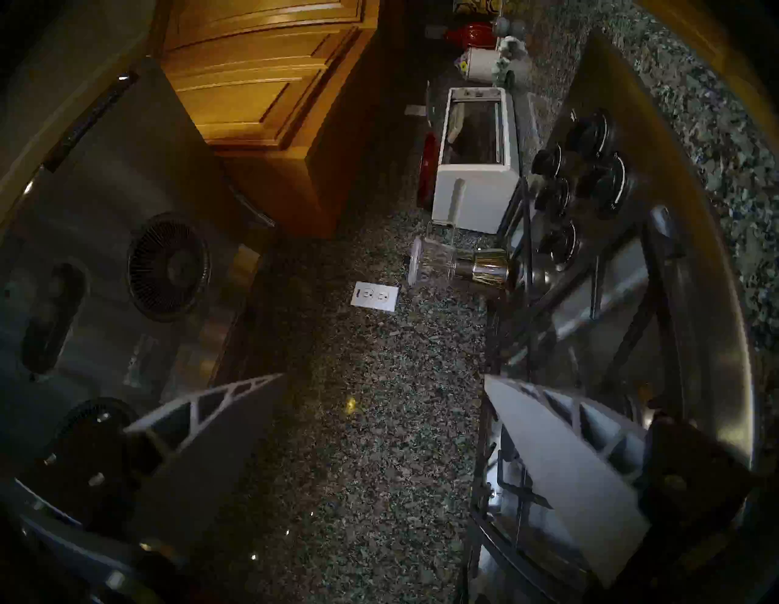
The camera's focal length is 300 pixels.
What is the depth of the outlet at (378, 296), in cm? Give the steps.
Actual span ≈ 11.3 cm
Edges: (353, 292), (396, 299)
Span in the image = √((396 - 353)² + (299 - 292)²) = 44 px
Distance = focal length · actual span / span in the image = 300 · 11.3 / 44 = 77.0 cm
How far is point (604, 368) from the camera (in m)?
0.221
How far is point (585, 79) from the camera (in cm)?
31.0
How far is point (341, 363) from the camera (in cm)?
68.5
